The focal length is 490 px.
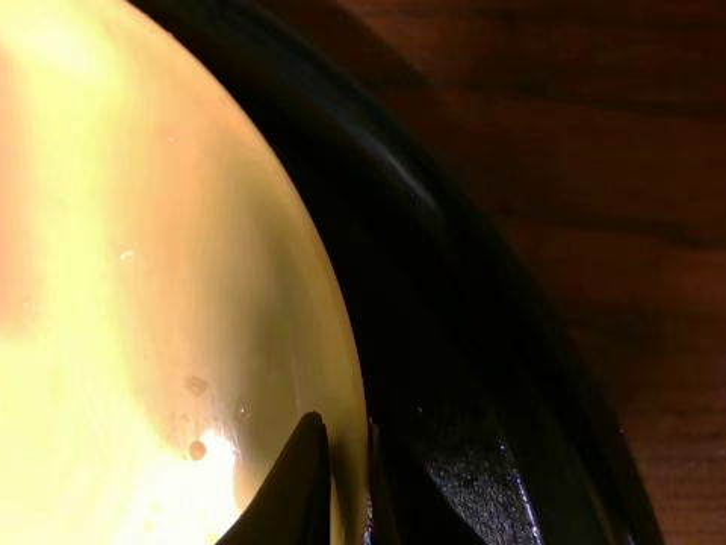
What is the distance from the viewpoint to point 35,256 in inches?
3.96

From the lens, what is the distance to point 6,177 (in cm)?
9.9

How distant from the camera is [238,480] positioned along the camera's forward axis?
4.05 inches

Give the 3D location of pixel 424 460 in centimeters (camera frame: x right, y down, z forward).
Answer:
(1.2, 3.9, 10.2)

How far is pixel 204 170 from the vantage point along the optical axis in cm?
9.6

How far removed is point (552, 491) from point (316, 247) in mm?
70

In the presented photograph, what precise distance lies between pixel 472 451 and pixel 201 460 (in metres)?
0.057

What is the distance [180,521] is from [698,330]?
0.385ft

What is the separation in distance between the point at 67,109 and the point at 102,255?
0.100 feet

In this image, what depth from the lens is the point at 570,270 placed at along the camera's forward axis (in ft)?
0.345

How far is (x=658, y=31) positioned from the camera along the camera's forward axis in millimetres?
102

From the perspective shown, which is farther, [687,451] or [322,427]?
[687,451]

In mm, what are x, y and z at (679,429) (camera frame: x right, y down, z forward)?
(67, 33, 108)

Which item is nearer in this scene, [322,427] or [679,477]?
[322,427]

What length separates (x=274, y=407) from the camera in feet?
0.332

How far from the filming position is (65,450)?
0.345ft
